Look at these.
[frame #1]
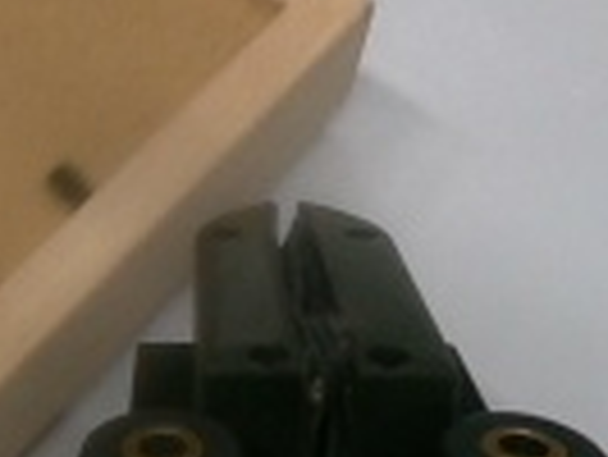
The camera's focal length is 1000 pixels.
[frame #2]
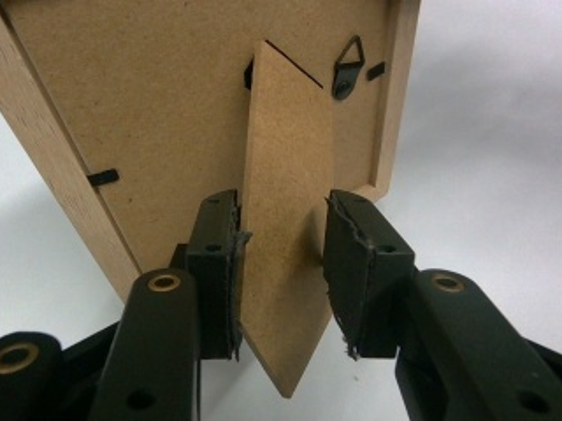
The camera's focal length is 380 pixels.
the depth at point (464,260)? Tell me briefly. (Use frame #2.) Around 16.9 cm.
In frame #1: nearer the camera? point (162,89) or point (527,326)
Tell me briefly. Point (162,89) is nearer the lens.
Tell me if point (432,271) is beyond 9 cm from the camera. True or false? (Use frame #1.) true
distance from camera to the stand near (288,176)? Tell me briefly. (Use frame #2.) It's about 9.3 cm away.
